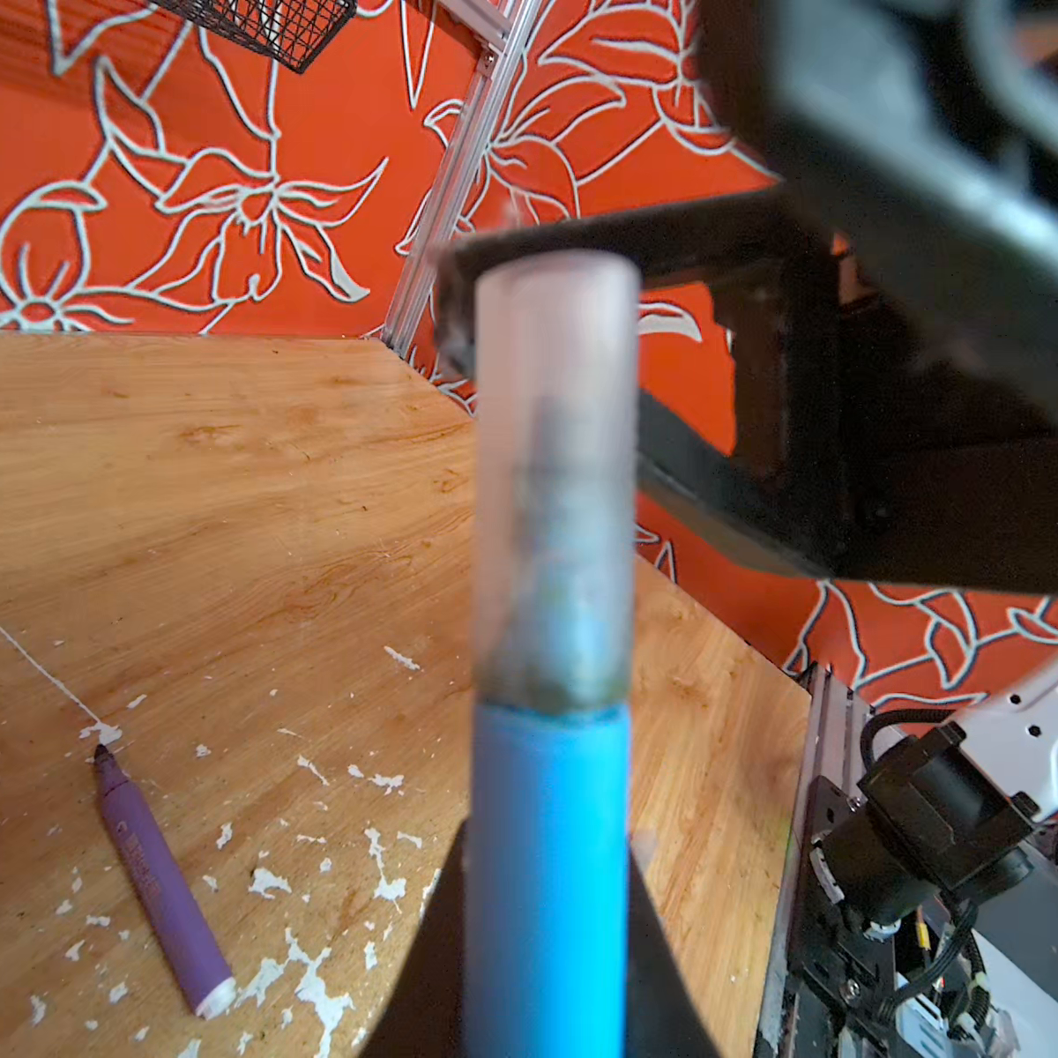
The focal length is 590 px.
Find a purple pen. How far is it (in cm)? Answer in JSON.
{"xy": [197, 960], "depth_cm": 8.5}
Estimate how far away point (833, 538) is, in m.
0.112
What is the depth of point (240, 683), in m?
0.347
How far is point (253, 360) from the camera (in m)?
0.643
